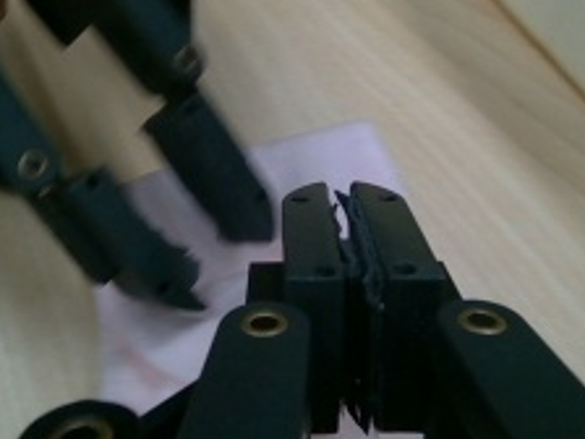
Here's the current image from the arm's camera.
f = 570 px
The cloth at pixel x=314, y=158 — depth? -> 19 cm
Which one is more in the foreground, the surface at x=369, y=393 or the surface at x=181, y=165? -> the surface at x=369, y=393
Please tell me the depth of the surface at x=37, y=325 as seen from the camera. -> 15 cm
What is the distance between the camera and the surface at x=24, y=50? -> 20 cm
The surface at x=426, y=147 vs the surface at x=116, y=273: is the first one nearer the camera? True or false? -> false
